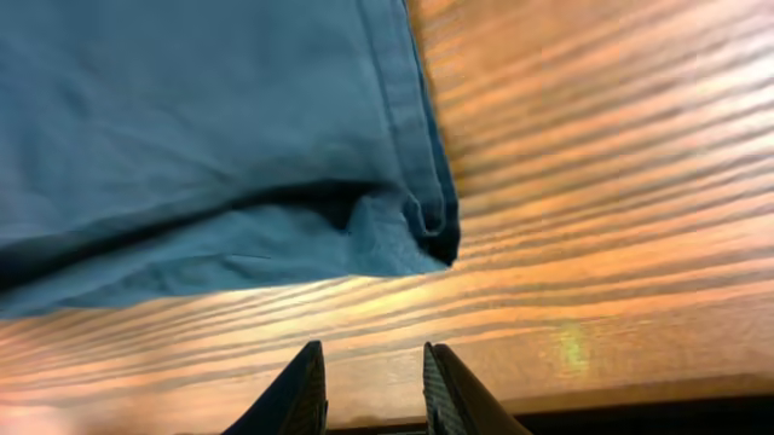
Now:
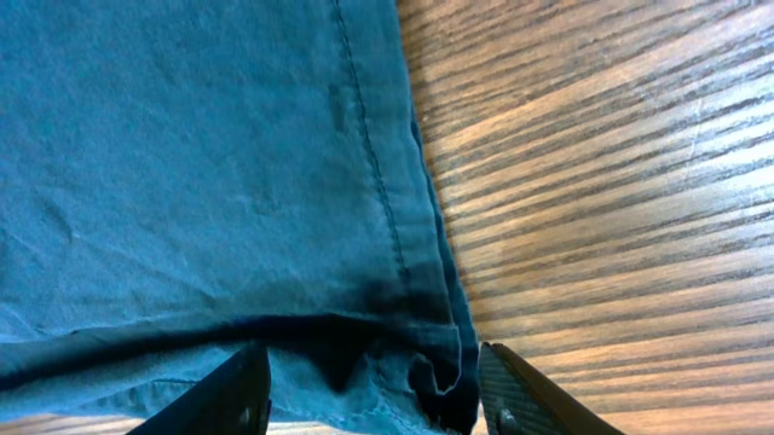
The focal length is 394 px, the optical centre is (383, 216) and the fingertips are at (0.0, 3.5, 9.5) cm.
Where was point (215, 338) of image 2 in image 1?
[231, 207]
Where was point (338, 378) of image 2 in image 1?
[340, 222]
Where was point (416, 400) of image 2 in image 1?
[408, 228]
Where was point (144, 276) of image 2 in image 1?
[161, 158]
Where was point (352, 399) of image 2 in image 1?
[355, 239]
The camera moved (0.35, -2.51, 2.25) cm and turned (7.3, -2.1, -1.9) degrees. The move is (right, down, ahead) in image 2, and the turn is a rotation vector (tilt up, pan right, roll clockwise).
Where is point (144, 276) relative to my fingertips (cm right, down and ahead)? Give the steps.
Match in image 1: (161, 158)
Lens distortion: small
With the camera's turn undone = (161, 158) rotated by (-7.3, 2.1, 1.9) degrees = (183, 202)
Shift in y = 202 - 276 = -74 px
Pixels from centre = 202 - 216 = -14 px
Depth = (focal length * move down - pixels from centre * move ahead) / shift = (394 * (-2.51) - (-14) * 2.25) / (-74) = (-988.94 - (-31.5)) / (-74) = -957.44 / (-74) = 12.9 cm
Right of the camera = (x - centre x) * depth / focal length = (144 - 383) * 12.9 / 394 = -7.8 cm
Down from the camera = (y - centre y) * depth / focal length = (276 - 216) * 12.9 / 394 = 2.0 cm
Offset = (right, down, depth) - fingertips = (-7.8, 2.0, 12.9) - (0.0, 3.5, 9.5) = (-7.8, -1.5, 3.4) cm
Between the fingers? no
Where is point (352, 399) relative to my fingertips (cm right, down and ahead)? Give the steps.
Match in image 1: (355, 239)
Lens distortion: small
With the camera's turn undone = (355, 239) rotated by (-7.3, 2.1, 1.9) degrees = (368, 289)
Shift in y = 289 - 399 = -110 px
Pixels from centre = 289 - 216 = 73 px
Depth = (focal length * move down - pixels from centre * move ahead) / shift = (394 * (-2.51) - 73 * 2.25) / (-110) = (-988.94 - 164.25) / (-110) = -1153.19 / (-110) = 10.5 cm
Right of the camera = (x - centre x) * depth / focal length = (352 - 383) * 10.5 / 394 = -0.8 cm
Down from the camera = (y - centre y) * depth / focal length = (399 - 216) * 10.5 / 394 = 4.9 cm
Offset = (right, down, depth) - fingertips = (-0.8, 4.9, 10.5) - (0.0, 3.5, 9.5) = (-0.8, 1.4, 1.0) cm
Between the fingers? maybe
